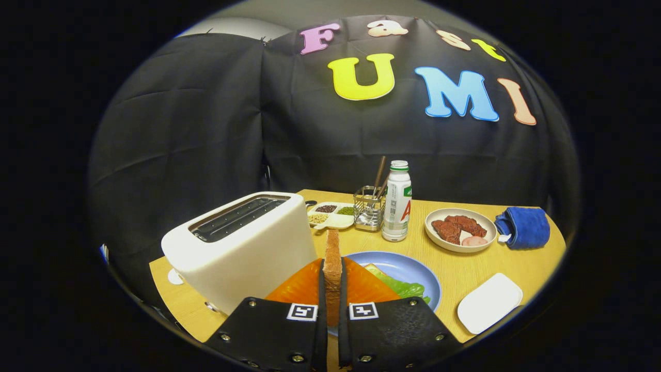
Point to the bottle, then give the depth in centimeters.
x=397, y=206, 32.8 centimeters
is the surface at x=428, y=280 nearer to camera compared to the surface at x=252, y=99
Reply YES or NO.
YES.
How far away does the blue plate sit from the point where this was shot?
24.8 centimeters.
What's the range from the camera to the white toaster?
13.5 centimeters.
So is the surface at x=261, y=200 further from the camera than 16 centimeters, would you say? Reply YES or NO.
YES.
